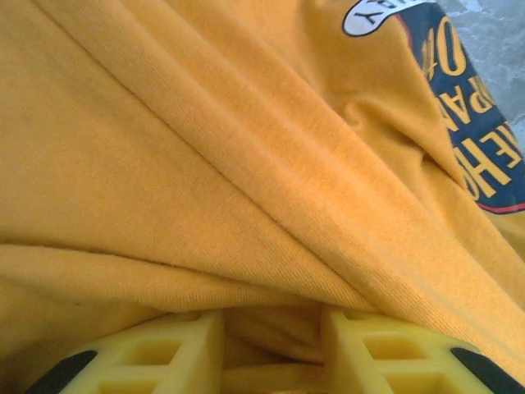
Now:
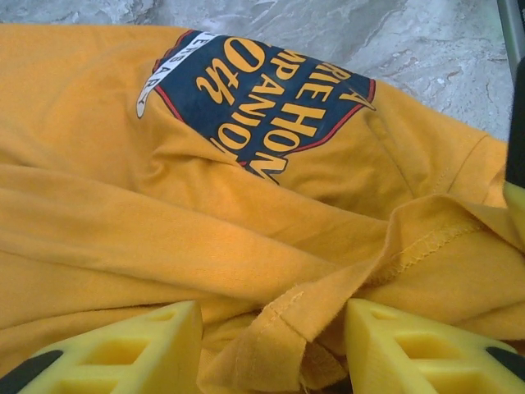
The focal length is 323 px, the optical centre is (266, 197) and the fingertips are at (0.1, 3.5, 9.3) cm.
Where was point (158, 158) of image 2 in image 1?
[359, 110]
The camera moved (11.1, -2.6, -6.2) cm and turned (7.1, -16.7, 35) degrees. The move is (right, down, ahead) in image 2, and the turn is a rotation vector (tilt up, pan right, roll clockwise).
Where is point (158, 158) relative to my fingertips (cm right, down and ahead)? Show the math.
Match in image 1: (359, 110)
Lens distortion: small
Corrected for the turn = (359, 110) rotated by (-7.1, 16.7, -35) degrees = (398, 74)
Parallax in x = 398 - 158 = 240 px
Pixels from centre = 398 - 266 = 132 px
Depth = (focal length × move right - pixels from centre × move ahead) / parallax = (323 × 11.1 - 132 × (-6.2)) / 240 = (3585.3 - (-818.4)) / 240 = 4403.7 / 240 = 18.3 cm
Right of the camera = (x - centre x) × depth / focal length = (158 - 266) × 18.3 / 323 = -6.1 cm
Down from the camera = (y - centre y) × depth / focal length = (158 - 197) × 18.3 / 323 = -2.2 cm
From the fingertips = (right, down, depth) - fingertips = (-6.1, -2.2, 18.3) - (0.1, 3.5, 9.3) = (-6.2, -5.7, 9.0) cm
Between the fingers? no
